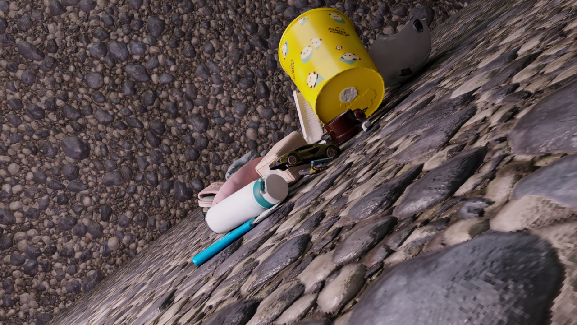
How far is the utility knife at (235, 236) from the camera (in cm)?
76.5
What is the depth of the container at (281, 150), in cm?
94.6
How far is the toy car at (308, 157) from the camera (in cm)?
84.4
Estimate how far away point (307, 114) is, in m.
1.208
